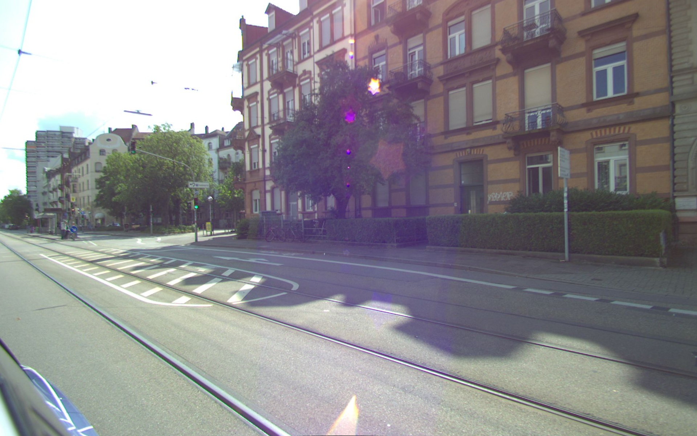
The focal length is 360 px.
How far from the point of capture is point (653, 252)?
28.6 ft

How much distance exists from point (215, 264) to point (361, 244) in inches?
253

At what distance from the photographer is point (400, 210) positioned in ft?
68.2

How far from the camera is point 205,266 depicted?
11.6 m

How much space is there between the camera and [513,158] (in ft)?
53.9

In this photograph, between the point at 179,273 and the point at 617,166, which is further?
the point at 617,166

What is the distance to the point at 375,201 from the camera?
22.3 meters

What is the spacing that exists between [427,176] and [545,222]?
9440mm

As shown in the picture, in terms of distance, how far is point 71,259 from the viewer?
51.6 ft

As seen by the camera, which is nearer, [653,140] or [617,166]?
[653,140]

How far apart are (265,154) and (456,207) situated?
17802 mm

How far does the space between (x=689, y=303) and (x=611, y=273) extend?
279cm

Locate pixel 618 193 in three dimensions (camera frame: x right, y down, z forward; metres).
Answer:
(10.20, -0.83, 13.40)

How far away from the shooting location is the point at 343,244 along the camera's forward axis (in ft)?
55.8

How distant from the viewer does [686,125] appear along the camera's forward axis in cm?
1226

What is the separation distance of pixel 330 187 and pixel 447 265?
827 cm

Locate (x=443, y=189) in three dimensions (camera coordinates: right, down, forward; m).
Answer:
(5.20, -1.39, 18.88)

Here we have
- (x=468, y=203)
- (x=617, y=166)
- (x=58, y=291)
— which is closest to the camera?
(x=58, y=291)

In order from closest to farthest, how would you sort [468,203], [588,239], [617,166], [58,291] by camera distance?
[58,291] → [588,239] → [617,166] → [468,203]

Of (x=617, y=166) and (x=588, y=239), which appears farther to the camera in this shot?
(x=617, y=166)

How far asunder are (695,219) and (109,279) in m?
18.2

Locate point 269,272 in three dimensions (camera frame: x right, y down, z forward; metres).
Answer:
(-2.02, 1.50, 10.01)

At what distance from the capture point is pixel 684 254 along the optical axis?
10.3 meters
